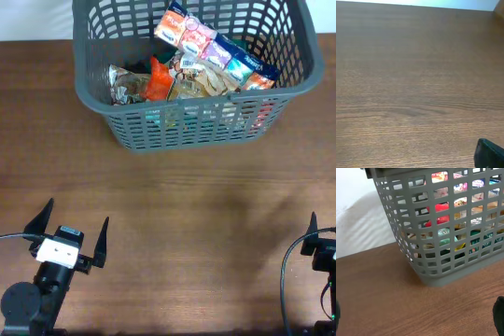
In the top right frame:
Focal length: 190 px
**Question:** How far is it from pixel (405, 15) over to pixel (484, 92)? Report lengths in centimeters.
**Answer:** 31.7 cm

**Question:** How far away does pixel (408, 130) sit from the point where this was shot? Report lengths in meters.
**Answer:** 0.279 m

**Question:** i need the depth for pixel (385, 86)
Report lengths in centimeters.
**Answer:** 32.8 cm

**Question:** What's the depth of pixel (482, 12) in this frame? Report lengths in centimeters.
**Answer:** 71.8 cm

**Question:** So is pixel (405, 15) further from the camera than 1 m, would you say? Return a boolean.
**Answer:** false

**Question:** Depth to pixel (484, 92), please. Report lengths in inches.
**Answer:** 15.3 in

